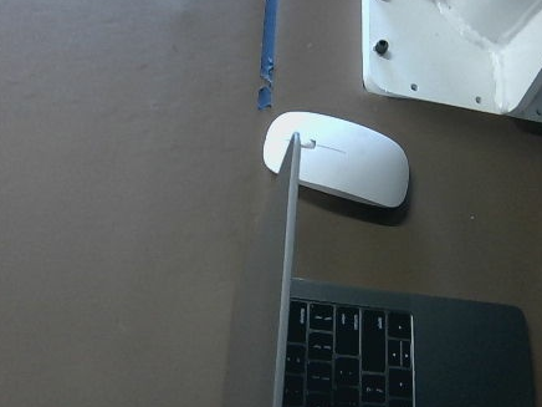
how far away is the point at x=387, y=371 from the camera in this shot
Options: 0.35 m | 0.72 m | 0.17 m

0.35 m

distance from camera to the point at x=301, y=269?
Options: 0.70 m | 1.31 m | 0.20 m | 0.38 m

0.38 m

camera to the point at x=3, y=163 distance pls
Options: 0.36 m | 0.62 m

0.36 m

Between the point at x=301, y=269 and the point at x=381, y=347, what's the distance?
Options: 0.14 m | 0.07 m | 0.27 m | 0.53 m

0.07 m

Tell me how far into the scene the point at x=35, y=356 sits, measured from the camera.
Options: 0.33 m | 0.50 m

0.33 m

